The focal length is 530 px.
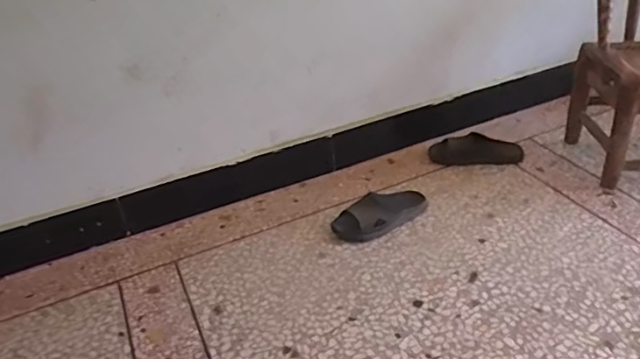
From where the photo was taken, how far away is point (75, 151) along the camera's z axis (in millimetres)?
1379

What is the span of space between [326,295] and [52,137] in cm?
77.2

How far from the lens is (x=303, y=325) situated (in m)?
1.137

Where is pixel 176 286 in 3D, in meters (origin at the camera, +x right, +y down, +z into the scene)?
(-0.350, 0.262, 1.301)

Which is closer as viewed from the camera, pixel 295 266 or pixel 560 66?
pixel 295 266

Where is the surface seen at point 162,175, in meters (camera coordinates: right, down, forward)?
(-0.440, -0.011, 1.492)

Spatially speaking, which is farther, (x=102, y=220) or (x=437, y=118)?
(x=437, y=118)

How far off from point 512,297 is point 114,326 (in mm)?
886

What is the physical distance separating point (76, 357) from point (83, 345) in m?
0.028

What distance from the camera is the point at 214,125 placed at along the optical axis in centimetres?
150.8

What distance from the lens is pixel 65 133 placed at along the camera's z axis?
4.395 ft

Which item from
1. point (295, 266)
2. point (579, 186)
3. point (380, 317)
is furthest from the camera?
point (579, 186)

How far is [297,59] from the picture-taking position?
1596 millimetres

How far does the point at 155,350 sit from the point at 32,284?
1.495 feet

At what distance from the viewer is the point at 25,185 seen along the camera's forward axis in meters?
1.339

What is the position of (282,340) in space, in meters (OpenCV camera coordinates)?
(-0.078, 0.336, 1.113)

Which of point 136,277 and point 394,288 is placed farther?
point 136,277

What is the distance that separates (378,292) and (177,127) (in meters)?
0.718

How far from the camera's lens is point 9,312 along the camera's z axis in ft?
4.303

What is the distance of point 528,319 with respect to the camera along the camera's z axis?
3.565 ft

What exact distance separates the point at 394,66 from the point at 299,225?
2.804ft

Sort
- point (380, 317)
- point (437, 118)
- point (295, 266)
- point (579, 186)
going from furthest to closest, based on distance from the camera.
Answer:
point (437, 118), point (579, 186), point (295, 266), point (380, 317)

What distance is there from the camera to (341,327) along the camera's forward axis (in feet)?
3.673
